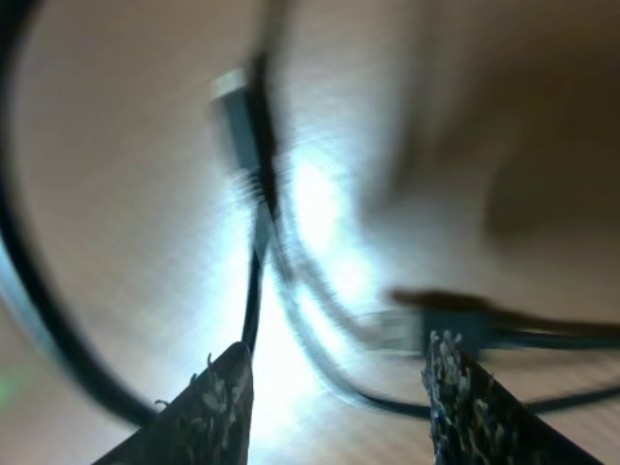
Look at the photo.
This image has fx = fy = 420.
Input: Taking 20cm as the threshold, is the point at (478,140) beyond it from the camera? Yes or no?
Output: no
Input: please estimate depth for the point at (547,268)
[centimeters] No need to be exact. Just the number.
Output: 11
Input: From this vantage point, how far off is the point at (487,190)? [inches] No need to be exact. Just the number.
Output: 4
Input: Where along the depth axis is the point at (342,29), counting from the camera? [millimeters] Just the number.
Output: 108
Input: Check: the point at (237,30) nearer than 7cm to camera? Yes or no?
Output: no
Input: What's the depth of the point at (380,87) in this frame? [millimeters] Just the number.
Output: 110
